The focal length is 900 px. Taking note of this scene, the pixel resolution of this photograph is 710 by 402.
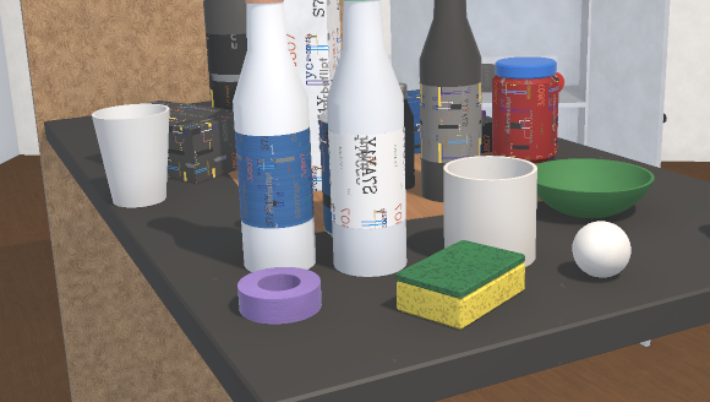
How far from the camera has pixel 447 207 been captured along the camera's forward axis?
727mm

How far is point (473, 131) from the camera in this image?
0.874 metres

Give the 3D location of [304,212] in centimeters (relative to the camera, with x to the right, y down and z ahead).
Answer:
(-4.1, 0.9, 71.8)

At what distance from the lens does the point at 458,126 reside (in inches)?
34.07

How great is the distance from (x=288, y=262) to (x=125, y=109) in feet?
1.061

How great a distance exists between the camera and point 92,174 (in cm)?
103.6

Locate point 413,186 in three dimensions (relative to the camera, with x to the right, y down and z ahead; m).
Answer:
(0.061, -0.015, 0.942)

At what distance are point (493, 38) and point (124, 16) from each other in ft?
4.849

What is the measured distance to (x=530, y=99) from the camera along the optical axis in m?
0.987

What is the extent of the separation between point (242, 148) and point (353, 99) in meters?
0.097

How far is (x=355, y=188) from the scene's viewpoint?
0.694 meters

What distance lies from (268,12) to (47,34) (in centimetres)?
75.1

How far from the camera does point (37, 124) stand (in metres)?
1.335

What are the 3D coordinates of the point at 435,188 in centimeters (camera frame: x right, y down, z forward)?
(7.9, -1.3, 89.0)

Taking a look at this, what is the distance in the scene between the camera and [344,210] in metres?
0.704

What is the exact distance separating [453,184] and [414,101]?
1.181ft

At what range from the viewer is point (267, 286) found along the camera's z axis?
67.3cm
